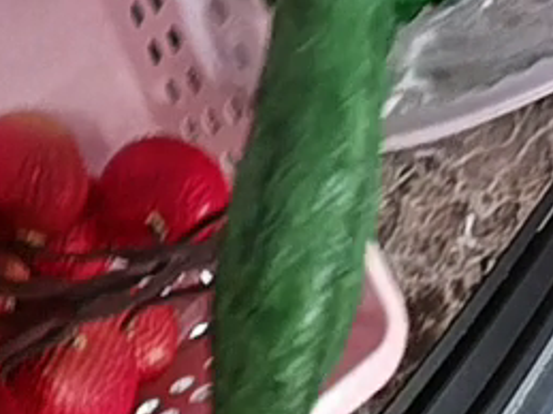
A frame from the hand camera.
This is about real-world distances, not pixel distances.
What is the distance between the point at x=33, y=299 and the point at x=242, y=331, measured point to point? Reply in plain English.
Roughly 7 cm in a straight line.
What is the distance between the point at x=509, y=84 and the point at x=60, y=150, measured point to point? Reply in plain English.
Roughly 12 cm in a straight line.
What is the distance between the point at x=280, y=397 and the point at x=161, y=80, measured point to point? Reply in plain English.
Roughly 16 cm in a straight line.
What's the distance from my viewpoint to the point at x=60, y=150? Reply in plain English.
It's roughly 19 cm from the lens.
